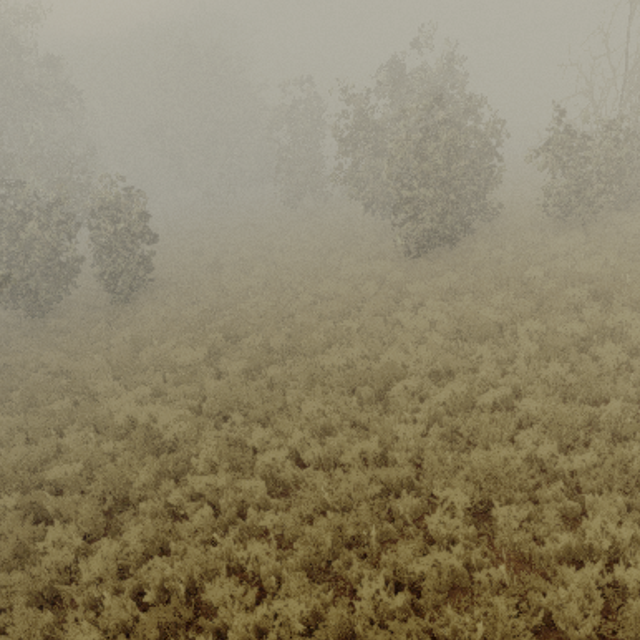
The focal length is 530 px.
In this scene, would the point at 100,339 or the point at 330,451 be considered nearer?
the point at 330,451

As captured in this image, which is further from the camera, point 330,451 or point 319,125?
point 319,125

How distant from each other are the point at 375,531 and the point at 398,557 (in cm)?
88

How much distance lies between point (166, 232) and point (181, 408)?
2898 centimetres

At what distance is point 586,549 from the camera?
5.30m

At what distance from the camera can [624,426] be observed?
23.6 feet

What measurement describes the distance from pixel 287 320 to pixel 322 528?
8.97 metres

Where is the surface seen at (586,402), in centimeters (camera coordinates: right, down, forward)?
(441, 134, 816)

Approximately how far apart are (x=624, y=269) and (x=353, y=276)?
841 centimetres

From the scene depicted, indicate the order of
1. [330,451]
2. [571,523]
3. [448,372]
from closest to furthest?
[571,523] → [330,451] → [448,372]

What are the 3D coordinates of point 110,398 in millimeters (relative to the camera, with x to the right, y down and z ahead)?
(-4384, 1758, 11916)

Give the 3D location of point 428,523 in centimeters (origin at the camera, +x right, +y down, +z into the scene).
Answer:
(132, 247, 605)

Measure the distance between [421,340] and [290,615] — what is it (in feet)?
24.8

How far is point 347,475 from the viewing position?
767cm

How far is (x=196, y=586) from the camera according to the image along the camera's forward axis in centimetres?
618

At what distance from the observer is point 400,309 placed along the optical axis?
14.4 metres

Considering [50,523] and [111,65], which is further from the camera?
[111,65]

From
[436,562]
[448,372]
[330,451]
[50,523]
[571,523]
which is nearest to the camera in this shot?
[436,562]

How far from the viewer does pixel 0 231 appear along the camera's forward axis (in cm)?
2061

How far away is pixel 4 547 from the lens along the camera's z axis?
7.56m

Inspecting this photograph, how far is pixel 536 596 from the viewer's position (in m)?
4.71

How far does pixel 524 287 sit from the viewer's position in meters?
13.2
